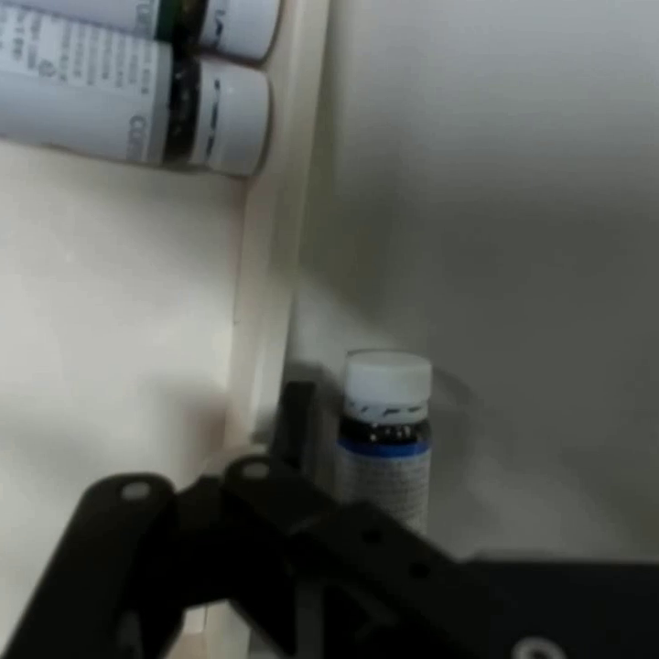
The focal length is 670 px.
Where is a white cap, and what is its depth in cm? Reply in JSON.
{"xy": [235, 85], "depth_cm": 13.4}
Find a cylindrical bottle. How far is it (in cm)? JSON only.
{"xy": [385, 437], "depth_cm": 16.5}
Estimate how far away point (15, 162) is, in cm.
14.1
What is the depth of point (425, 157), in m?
0.176
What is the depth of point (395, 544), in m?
0.089
